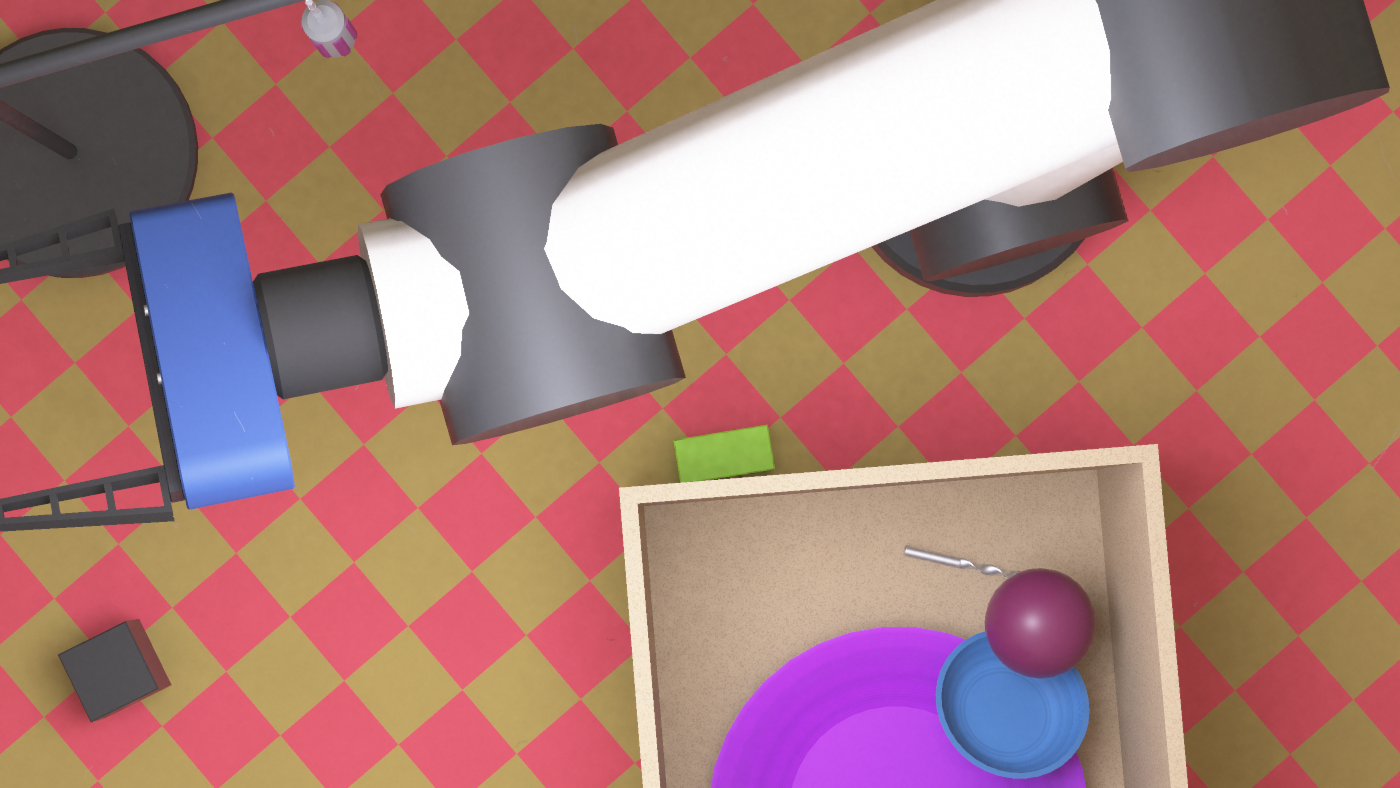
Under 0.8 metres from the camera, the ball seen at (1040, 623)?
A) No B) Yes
A
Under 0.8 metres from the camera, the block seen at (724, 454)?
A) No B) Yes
A
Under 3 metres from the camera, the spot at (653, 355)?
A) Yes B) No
A
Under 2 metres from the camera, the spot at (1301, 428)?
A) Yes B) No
A
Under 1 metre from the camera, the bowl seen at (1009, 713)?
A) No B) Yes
A
